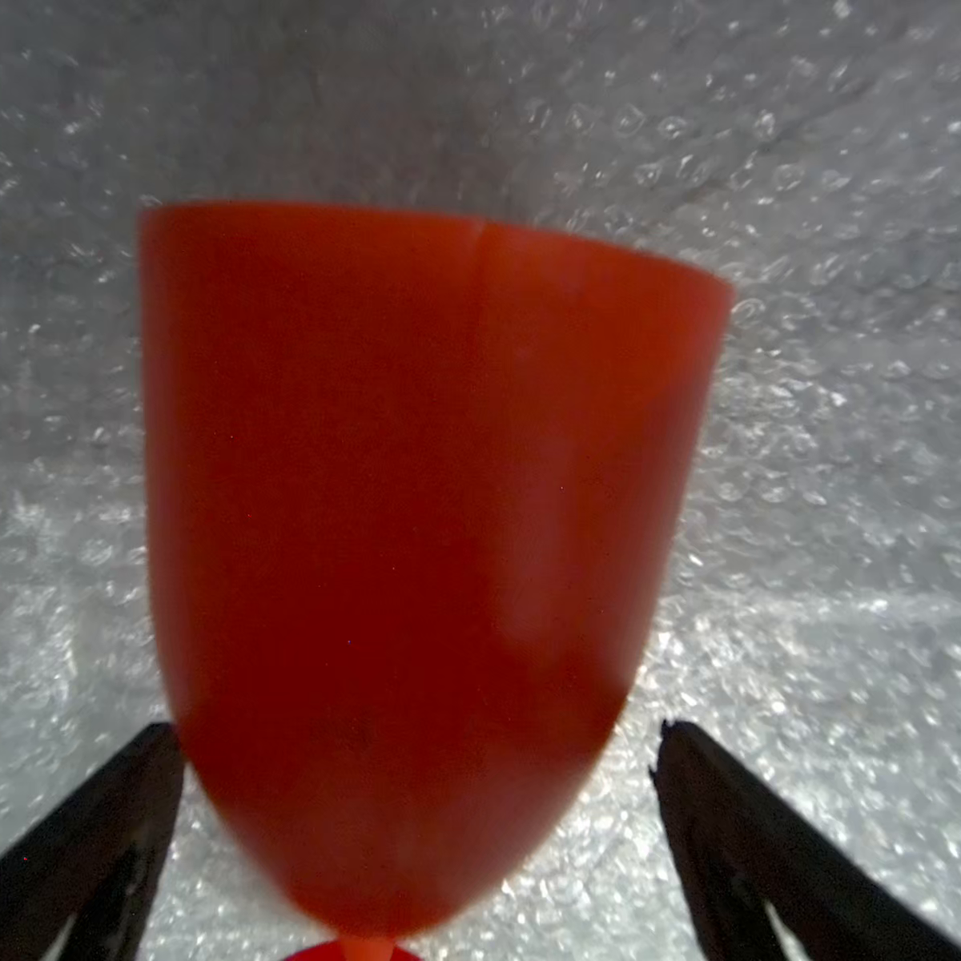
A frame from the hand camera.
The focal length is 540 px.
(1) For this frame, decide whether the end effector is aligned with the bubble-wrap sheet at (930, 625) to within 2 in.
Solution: No
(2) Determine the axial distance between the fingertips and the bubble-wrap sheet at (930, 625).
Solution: 0.041 m
